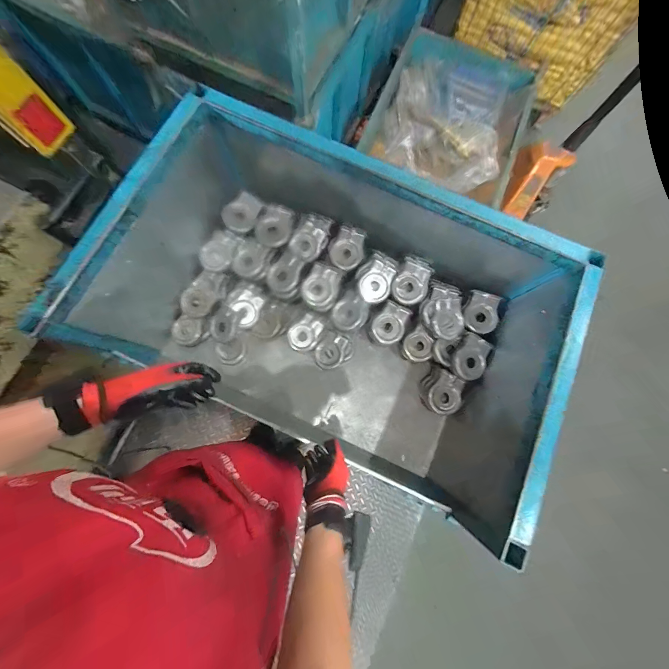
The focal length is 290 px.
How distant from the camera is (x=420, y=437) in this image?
34.78 inches

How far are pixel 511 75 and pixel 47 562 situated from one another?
2112 mm

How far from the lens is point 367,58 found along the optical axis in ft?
4.469

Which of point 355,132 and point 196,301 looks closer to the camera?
point 196,301

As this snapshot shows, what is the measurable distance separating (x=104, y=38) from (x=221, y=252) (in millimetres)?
1158

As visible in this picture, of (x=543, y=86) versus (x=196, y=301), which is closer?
(x=196, y=301)

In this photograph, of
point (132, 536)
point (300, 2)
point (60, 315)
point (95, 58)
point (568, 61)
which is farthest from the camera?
point (568, 61)

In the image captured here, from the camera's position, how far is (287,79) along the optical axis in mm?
957

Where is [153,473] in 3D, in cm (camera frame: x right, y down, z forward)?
(-23.2, 17.9, 36.8)

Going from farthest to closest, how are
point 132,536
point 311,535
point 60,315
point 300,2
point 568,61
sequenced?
point 568,61
point 300,2
point 60,315
point 311,535
point 132,536

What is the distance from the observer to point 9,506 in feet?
0.593

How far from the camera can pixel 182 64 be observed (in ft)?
3.447

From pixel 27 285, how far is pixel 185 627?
2.326 ft

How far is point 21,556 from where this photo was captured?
158 mm

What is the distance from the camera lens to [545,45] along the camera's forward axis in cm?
135.8

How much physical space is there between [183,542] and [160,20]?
56.67 inches

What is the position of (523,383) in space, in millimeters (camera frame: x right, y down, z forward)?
(437, 114, 664)

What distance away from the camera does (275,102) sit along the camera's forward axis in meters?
1.049

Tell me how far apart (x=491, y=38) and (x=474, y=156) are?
0.742m

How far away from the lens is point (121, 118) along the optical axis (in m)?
1.685

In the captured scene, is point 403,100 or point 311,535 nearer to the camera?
point 311,535

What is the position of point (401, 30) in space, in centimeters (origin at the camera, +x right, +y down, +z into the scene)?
(37.8, -172.4, 163.0)

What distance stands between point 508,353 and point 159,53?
1.585m
